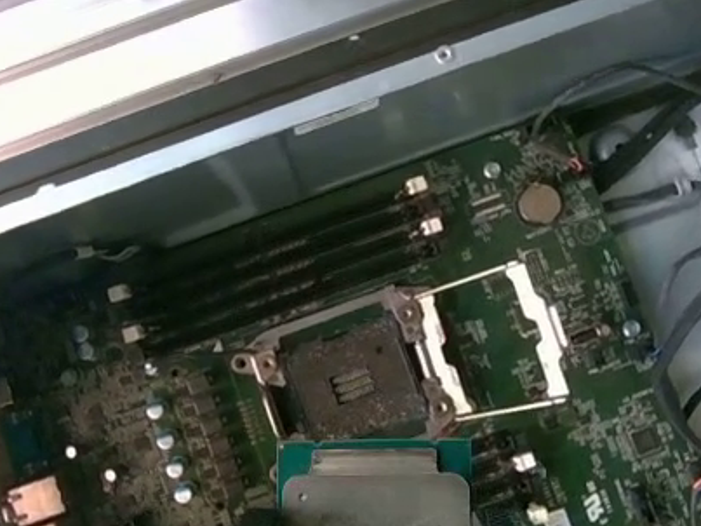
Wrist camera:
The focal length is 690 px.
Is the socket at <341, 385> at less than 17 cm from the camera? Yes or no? No
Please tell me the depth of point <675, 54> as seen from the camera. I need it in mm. 323 mm
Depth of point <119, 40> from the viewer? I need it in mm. 368 mm
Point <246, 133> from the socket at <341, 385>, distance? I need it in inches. 6.6 in
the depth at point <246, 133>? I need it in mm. 189 mm
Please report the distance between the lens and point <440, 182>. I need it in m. 0.339 m
